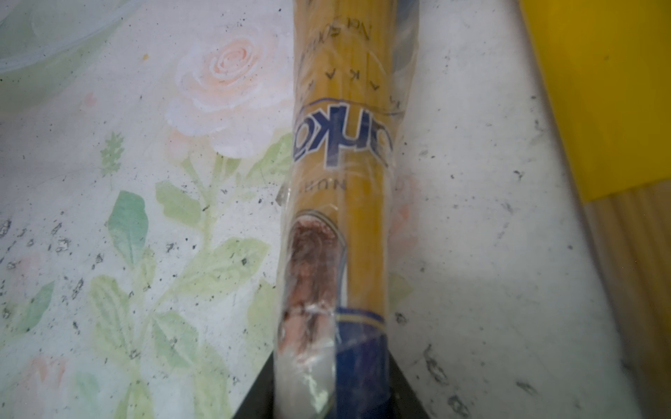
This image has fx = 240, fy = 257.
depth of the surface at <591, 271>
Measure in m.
Around 0.096 m.

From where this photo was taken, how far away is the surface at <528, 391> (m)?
0.091 m from the camera.

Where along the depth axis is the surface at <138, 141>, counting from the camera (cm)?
17.2 cm, roughly.

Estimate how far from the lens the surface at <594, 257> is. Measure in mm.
Maybe 97 mm.

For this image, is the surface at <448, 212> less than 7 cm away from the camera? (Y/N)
N

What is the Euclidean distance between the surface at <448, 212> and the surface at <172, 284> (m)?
Looks like 0.155 m.

